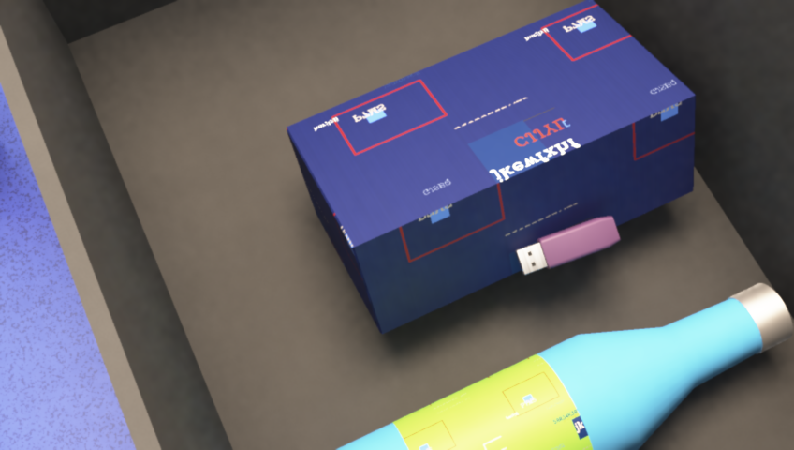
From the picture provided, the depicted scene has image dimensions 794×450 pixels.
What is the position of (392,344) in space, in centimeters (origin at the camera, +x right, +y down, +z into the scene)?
(-0.2, 6.2, 53.6)

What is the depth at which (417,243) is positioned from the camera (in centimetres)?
47.0

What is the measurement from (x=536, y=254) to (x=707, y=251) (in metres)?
0.113

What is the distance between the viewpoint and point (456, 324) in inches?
21.25

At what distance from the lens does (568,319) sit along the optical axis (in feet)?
1.769

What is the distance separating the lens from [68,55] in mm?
581

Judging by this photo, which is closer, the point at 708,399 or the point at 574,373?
the point at 574,373

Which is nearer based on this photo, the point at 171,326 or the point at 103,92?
the point at 171,326

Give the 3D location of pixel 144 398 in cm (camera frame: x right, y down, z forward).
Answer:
(-7.6, 5.2, 31.2)

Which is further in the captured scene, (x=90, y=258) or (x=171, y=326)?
(x=171, y=326)

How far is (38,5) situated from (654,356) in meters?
0.354

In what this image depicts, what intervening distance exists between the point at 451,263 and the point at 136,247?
14.7cm

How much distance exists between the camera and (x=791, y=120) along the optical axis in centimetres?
46.0

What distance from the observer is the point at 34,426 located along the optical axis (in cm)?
52.8

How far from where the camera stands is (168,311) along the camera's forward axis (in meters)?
0.500

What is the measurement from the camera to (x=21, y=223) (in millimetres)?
571

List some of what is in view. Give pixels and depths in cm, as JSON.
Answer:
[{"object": "bottle", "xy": [594, 384], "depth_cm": 46.5}]

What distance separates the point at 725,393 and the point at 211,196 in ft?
0.948
